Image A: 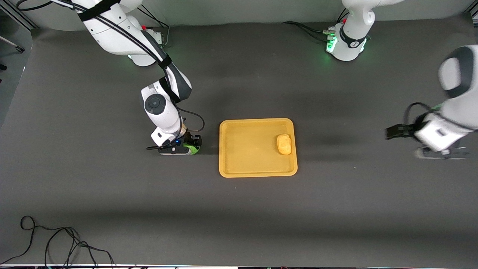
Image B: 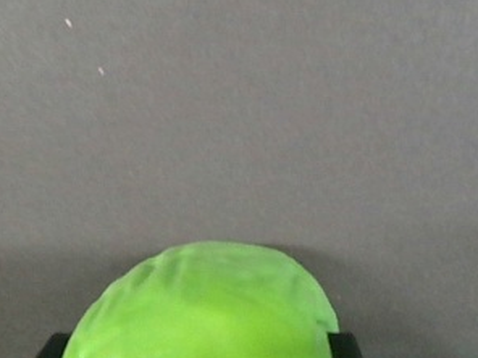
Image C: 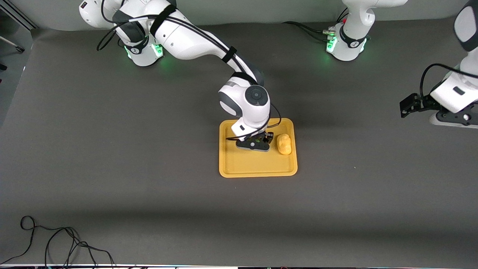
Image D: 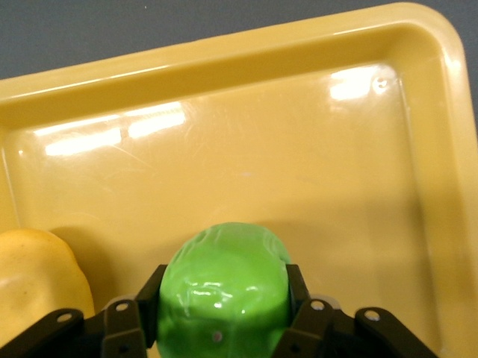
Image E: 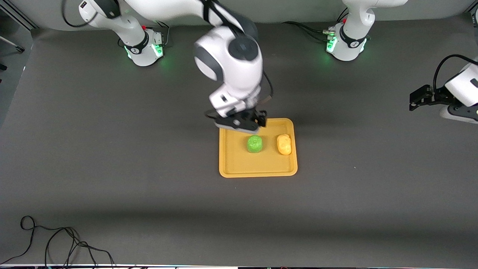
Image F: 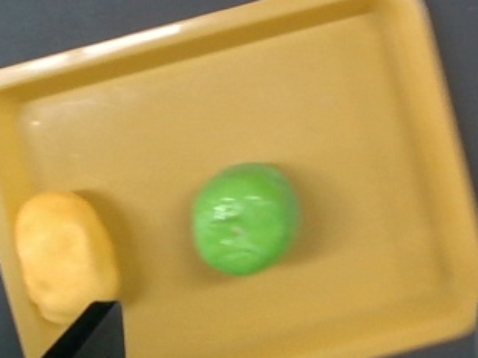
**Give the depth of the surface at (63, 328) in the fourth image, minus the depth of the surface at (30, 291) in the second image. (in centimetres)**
-9.2 centimeters.

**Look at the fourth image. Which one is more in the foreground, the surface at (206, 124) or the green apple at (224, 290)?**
The green apple at (224, 290).

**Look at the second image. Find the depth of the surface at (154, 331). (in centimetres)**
~12.7 centimeters.

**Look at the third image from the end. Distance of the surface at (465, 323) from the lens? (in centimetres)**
~18.9 centimeters.

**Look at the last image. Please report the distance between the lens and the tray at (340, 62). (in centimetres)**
~43.3 centimeters.

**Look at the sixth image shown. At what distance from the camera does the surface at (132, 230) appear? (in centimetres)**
~47.0 centimeters.

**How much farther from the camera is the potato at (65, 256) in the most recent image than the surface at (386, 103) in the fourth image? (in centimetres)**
21.2 centimeters.

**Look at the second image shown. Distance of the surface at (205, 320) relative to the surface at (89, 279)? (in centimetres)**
~7.4 centimeters.

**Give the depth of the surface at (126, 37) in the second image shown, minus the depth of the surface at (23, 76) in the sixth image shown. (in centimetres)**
-25.0 centimeters.

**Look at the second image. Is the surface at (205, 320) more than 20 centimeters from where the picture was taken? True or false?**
False.

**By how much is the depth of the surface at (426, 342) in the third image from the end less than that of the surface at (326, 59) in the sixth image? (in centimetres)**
23.0 centimeters.

